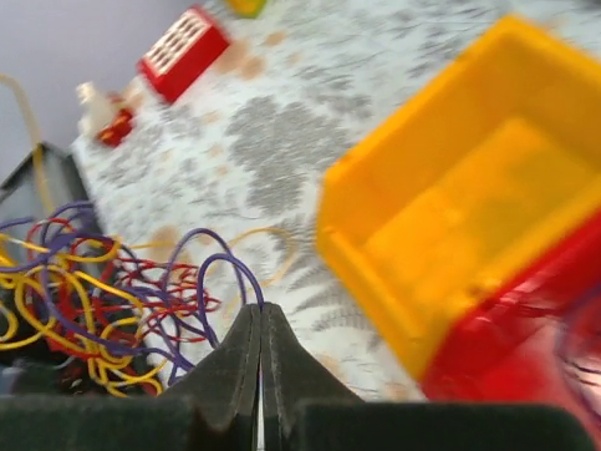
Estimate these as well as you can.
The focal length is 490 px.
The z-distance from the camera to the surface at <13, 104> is 60.0 cm.
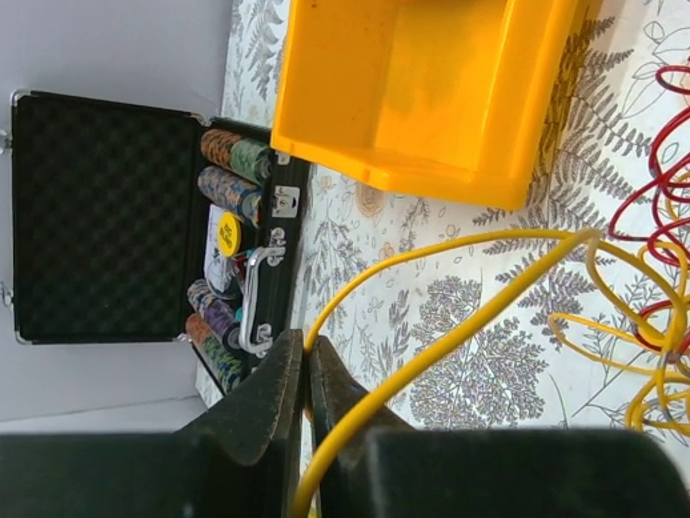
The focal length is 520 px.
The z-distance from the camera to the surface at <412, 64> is 36.0 cm.
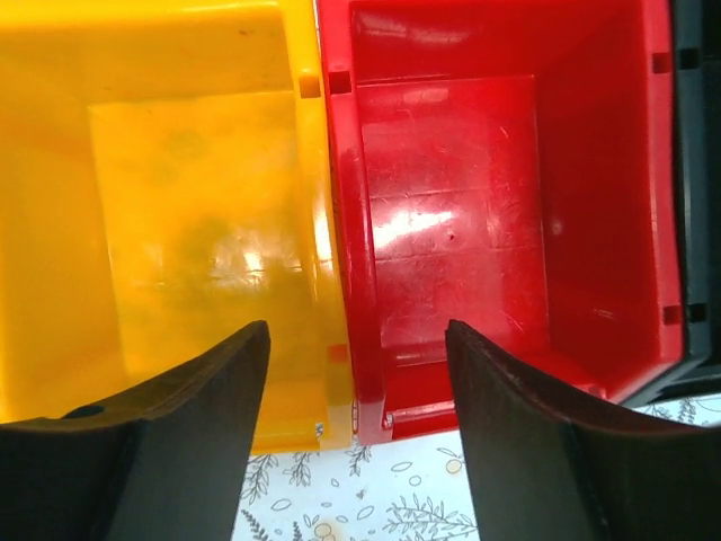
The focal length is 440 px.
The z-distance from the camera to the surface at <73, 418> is 6.8 cm.
